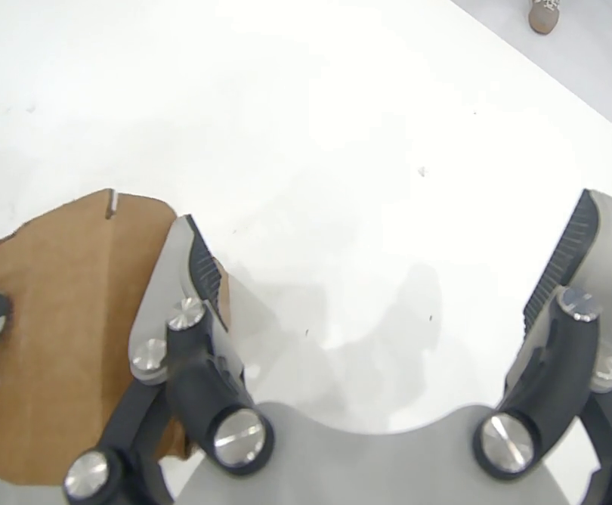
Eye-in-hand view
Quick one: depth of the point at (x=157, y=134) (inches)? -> 10.1 inches
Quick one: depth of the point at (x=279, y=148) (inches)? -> 10.2 inches
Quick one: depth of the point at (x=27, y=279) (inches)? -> 5.1 inches
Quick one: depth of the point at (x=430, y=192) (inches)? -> 10.0 inches
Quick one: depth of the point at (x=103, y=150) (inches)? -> 9.9 inches
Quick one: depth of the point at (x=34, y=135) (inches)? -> 9.9 inches
